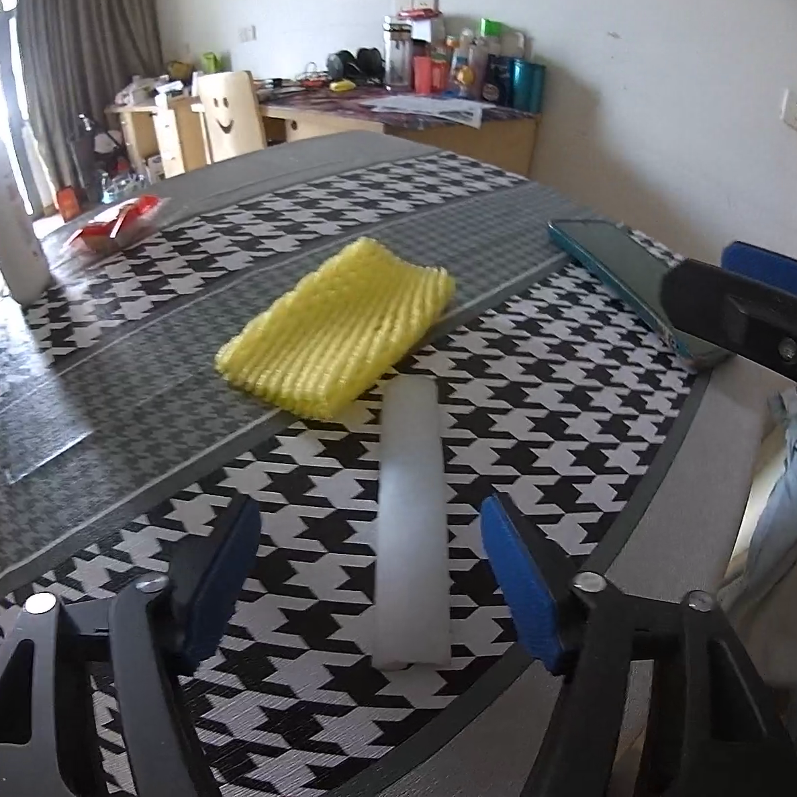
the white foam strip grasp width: 0.8 inches.
